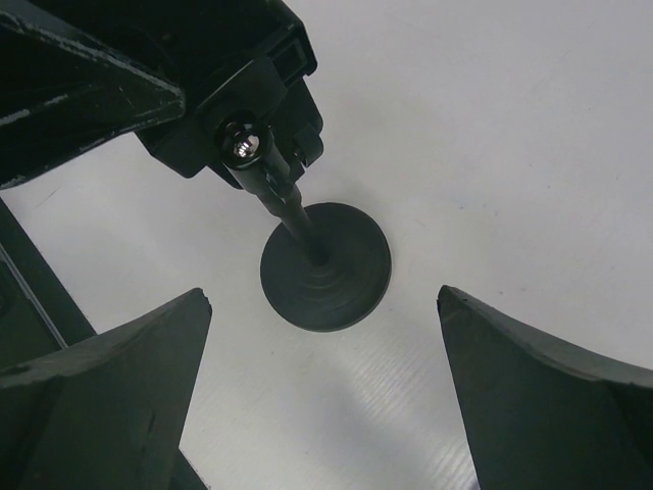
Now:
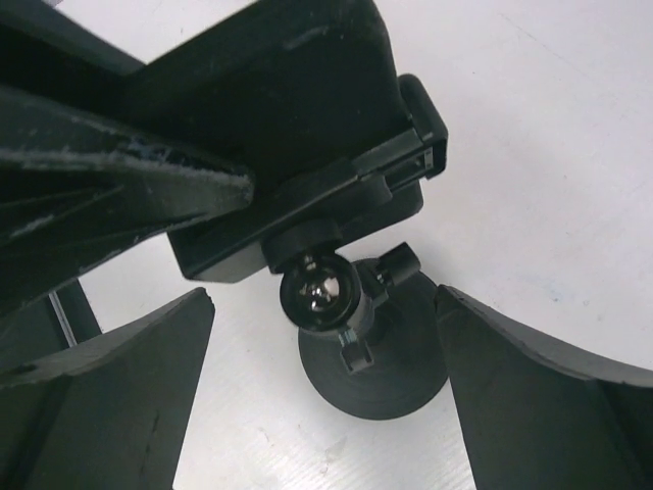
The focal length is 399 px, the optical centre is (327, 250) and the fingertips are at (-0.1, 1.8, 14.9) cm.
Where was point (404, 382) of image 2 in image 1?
[353, 290]
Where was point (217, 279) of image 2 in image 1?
[174, 164]
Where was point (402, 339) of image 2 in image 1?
[345, 256]
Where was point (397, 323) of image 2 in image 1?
[337, 246]
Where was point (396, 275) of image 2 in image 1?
[310, 157]
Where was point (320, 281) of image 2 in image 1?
[245, 138]
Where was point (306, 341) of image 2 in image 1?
[268, 277]
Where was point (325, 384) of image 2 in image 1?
[290, 308]
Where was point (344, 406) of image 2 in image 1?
[309, 325]
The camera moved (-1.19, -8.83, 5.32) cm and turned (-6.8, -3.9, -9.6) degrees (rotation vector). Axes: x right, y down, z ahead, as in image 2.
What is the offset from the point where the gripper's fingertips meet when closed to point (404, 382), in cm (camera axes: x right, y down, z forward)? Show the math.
Same point in image 1: (353, 290)
Lens distortion: small
Without the rotation = (353, 290) rotated by (6.8, 3.9, 9.6) degrees = (377, 249)
Disparity in y = 249 - 382 = -133 px
Pixels from centre = 249 - 250 = -1 px
Depth = (focal length * move down - pixels from centre * move ahead) / disparity = (399 * (-8.83) - (-1) * 5.32) / (-133) = (-3523.17 - (-5.32)) / (-133) = -3517.85 / (-133) = 26.4 cm
Right of the camera = (x - centre x) * depth / focal length = (404 - 327) * 26.4 / 399 = 5.1 cm
Down from the camera = (y - centre y) * depth / focal length = (382 - 250) * 26.4 / 399 = 8.7 cm
From the fingertips = (right, down, depth) - fingertips = (5.1, 8.7, 26.4) - (-0.1, 1.8, 14.9) = (5.2, 6.9, 11.5) cm
Between the fingers? no
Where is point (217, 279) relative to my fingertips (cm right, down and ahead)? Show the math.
Same point in image 1: (174, 164)
Lens distortion: small
Without the rotation = (174, 164) rotated by (6.8, 3.9, 9.6) degrees = (220, 93)
Disparity in y = 93 - 279 = -186 px
Pixels from centre = 93 - 250 = -157 px
Depth = (focal length * move down - pixels from centre * move ahead) / disparity = (399 * (-8.83) - (-157) * 5.32) / (-186) = (-3523.17 - (-835.24)) / (-186) = -2687.93 / (-186) = 14.5 cm
Right of the camera = (x - centre x) * depth / focal length = (217 - 327) * 14.5 / 399 = -4.0 cm
Down from the camera = (y - centre y) * depth / focal length = (279 - 250) * 14.5 / 399 = 1.1 cm
From the fingertips = (right, down, depth) - fingertips = (-4.0, 1.1, 14.5) - (-0.1, 1.8, 14.9) = (-3.9, -0.7, -0.4) cm
Between the fingers? maybe
